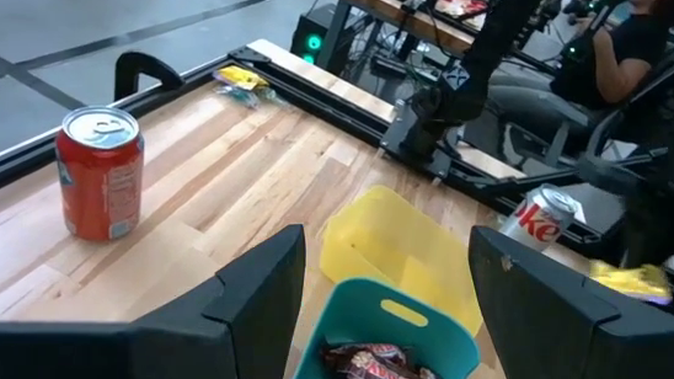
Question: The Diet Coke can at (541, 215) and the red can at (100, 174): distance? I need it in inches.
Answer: 20.0 in

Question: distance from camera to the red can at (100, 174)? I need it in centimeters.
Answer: 33.0 cm

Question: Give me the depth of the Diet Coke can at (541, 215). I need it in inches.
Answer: 21.0 in

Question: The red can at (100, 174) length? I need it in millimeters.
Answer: 130 mm

